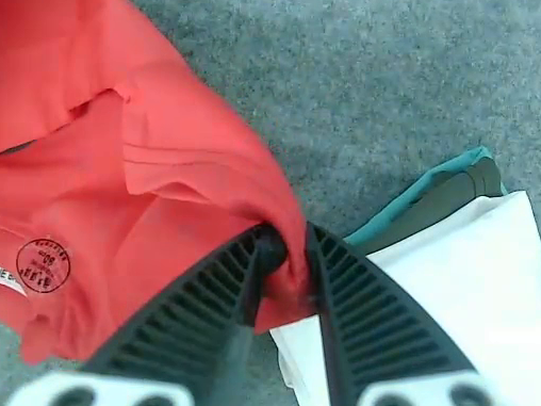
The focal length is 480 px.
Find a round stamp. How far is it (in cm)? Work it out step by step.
Pixel: (44, 266)
Endpoints: (43, 239), (43, 293)
Size in pixels = 293 - 239 = 54 px
Real size ≈ 2.3 cm
Depth = focal length × real size / size in pixels = 480 × 2.3 / 54 = 20.4 cm
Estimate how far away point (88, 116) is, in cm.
21.5
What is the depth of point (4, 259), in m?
0.208
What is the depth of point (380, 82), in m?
0.314
